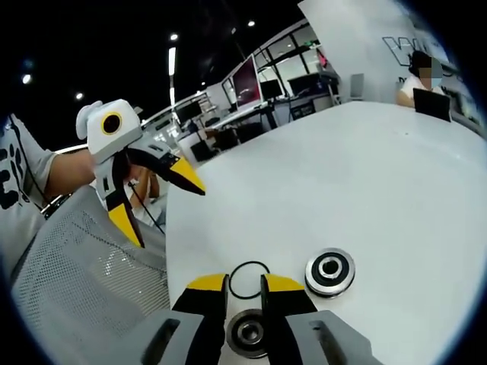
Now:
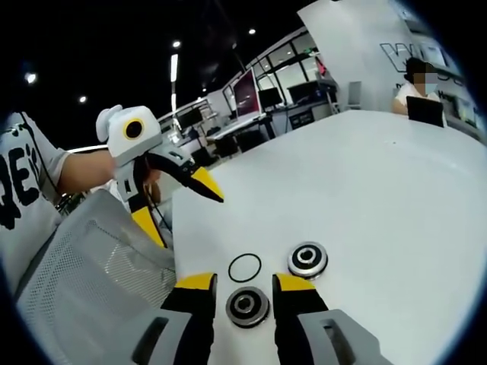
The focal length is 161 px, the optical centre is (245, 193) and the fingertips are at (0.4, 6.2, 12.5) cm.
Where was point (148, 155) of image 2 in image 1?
[128, 150]
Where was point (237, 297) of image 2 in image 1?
[240, 323]
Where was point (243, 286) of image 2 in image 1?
[248, 307]
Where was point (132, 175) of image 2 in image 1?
[110, 172]
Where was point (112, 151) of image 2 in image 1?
[90, 148]
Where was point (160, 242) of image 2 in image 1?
[137, 241]
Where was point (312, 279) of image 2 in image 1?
[334, 297]
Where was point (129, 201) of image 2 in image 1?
[107, 199]
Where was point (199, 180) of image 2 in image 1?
[179, 172]
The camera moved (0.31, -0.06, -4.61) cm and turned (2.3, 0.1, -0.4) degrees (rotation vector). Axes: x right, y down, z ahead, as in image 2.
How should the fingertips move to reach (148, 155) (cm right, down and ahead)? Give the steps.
Same point in image 1: (128, 150)
Lens distortion: too large to triangulate
Depth by eye ≈ 19.1 cm
Right of the camera ≈ -13.6 cm
Down from the camera ≈ -5.4 cm
Offset = (right, down, depth) − fingertips = (-13.6, -5.4, 19.1) − (0.4, 6.2, 12.5) = (-14.0, -11.6, 6.6) cm
Is that point where the fingertips would close? no
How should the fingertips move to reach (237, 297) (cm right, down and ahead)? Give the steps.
Same point in image 1: (240, 323)
Lens distortion: too large to triangulate
Depth by eye ≈ 13.6 cm
Right of the camera ≈ -0.8 cm
Down from the camera ≈ 10.3 cm
Offset = (right, down, depth) − fingertips = (-0.8, 10.3, 13.6) − (0.4, 6.2, 12.5) = (-1.2, 4.1, 1.1) cm
Is that point where the fingertips would close? no
